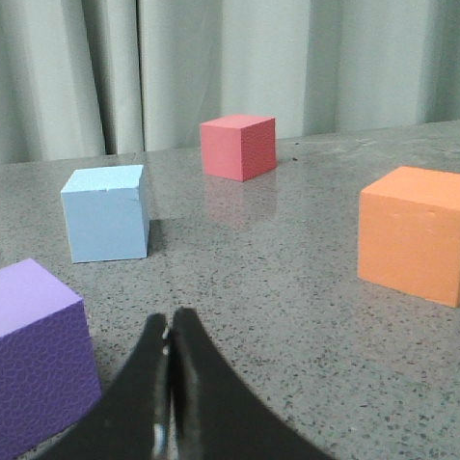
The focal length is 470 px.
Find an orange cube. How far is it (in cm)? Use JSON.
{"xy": [419, 233], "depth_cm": 27.8}
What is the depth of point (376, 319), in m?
0.276
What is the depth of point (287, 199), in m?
0.466
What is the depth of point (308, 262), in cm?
34.7
